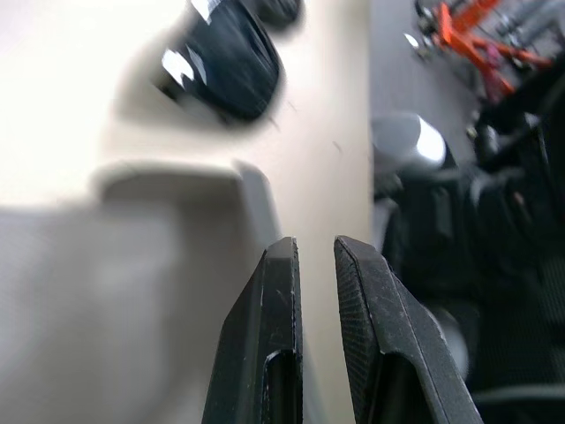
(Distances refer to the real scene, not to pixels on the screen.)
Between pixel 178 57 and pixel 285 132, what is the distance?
6.0 cm

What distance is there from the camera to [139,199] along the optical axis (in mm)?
127

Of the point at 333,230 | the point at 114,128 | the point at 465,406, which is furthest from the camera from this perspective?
the point at 333,230

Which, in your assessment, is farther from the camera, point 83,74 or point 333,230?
point 333,230

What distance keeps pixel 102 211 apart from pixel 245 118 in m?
0.08

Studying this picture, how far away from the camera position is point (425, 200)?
35.5cm

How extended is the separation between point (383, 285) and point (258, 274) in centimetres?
2.7

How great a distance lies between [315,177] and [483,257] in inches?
7.91

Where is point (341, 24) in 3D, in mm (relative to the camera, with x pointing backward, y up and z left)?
(-238, 131, -41)

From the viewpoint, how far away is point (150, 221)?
12.6 centimetres

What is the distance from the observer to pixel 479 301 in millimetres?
302

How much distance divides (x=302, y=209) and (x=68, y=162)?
9.6cm

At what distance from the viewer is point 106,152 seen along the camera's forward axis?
130 mm

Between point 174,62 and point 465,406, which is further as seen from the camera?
point 174,62

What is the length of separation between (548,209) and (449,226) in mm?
78

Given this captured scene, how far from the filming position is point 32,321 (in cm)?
10.0

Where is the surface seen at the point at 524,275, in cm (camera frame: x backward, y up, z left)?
(-27.7, -5.0, -19.6)

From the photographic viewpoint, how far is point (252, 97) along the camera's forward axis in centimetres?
16.5

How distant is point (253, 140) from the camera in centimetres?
16.6

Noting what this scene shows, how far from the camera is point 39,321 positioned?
10.1 cm

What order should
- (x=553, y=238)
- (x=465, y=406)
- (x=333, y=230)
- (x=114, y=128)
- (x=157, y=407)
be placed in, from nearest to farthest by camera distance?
(x=465, y=406) < (x=157, y=407) < (x=114, y=128) < (x=333, y=230) < (x=553, y=238)

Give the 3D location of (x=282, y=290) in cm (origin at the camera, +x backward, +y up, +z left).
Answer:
(-7.2, -1.6, 0.0)
